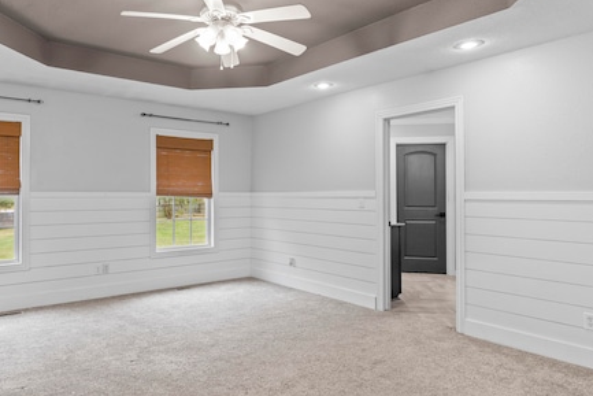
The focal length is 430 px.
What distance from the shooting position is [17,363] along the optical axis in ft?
9.29

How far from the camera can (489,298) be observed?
3.85 meters

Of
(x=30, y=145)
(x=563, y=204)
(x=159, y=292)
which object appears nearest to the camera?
(x=563, y=204)

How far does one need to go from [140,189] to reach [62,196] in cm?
92

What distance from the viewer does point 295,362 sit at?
122 inches

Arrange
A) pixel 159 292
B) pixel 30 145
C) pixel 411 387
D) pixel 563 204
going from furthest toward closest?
pixel 159 292
pixel 30 145
pixel 563 204
pixel 411 387

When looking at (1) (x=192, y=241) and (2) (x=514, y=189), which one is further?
(1) (x=192, y=241)

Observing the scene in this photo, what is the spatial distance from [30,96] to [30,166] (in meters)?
0.74

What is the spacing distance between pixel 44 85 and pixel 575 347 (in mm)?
5202

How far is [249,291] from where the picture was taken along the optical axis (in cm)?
526

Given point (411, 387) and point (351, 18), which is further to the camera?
point (351, 18)

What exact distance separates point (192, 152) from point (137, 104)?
952mm

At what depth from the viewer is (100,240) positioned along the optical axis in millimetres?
4730

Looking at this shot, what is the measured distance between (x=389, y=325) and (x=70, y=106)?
4.01 m

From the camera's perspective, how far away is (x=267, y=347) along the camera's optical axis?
338 centimetres

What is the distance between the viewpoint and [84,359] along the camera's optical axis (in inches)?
117

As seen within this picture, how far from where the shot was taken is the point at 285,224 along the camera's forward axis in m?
5.72

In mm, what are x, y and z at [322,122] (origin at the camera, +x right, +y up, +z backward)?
(290, 909, -5234)

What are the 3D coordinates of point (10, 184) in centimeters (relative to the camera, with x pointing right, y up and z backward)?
(-295, 14, -409)

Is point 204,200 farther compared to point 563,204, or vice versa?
point 204,200

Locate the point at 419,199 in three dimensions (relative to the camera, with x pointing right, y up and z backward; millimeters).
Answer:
(1850, -12, -6920)

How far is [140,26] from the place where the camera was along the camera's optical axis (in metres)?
3.38

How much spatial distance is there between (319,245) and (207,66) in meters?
2.46
